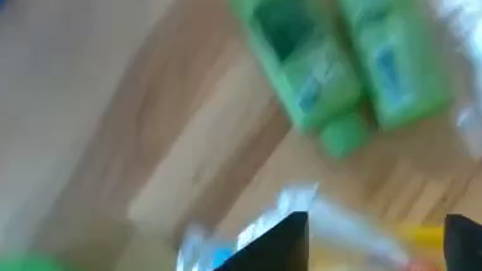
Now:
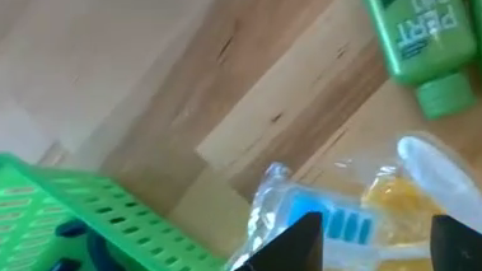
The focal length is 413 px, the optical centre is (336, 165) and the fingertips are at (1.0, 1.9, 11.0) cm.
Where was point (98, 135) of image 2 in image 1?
[20, 218]
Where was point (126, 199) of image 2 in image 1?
out of view
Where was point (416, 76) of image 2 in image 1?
[316, 122]
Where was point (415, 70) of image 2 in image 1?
[314, 117]
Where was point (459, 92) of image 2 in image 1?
[356, 130]
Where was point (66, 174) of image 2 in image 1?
out of view
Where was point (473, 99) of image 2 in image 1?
[369, 135]
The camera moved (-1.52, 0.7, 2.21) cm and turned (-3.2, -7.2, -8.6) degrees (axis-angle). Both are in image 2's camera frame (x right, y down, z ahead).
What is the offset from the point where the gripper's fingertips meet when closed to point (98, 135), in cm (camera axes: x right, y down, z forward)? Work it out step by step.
Match in image 1: (20, 218)
Lens distortion: small
With the camera's turn undone = (20, 218) rotated by (3.2, 7.2, 8.6) degrees = (94, 151)
Shift in y = 151 - 135 = 16 px
Pixels from centre = 151 - 165 = -14 px
Depth = (focal length × move down - pixels from centre × move ahead) / shift = (413 × 0.7 - (-14) × 2.21) / 16 = (289.1 - (-30.94)) / 16 = 320.04 / 16 = 20.0 cm
Right of the camera ≈ -11.7 cm
Down from the camera ≈ -1.4 cm
Offset = (right, down, depth) - fingertips = (-11.7, -1.4, 20.0) - (1.0, 1.9, 11.0) = (-12.7, -3.3, 9.0) cm
Between the fingers? no
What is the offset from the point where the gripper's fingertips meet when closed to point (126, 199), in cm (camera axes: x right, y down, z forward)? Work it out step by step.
Match in image 1: out of view, so can't triangulate
Depth by eye ≈ 19.6 cm
Right of the camera = (x - centre x) × depth / focal length = (126 - 336) × 19.6 / 413 = -10.0 cm
Down from the camera = (y - centre y) × depth / focal length = (199 - 165) × 19.6 / 413 = 1.6 cm
Offset = (right, down, depth) - fingertips = (-10.0, 1.6, 19.6) - (1.0, 1.9, 11.0) = (-11.0, -0.3, 8.6) cm
Between the fingers? no
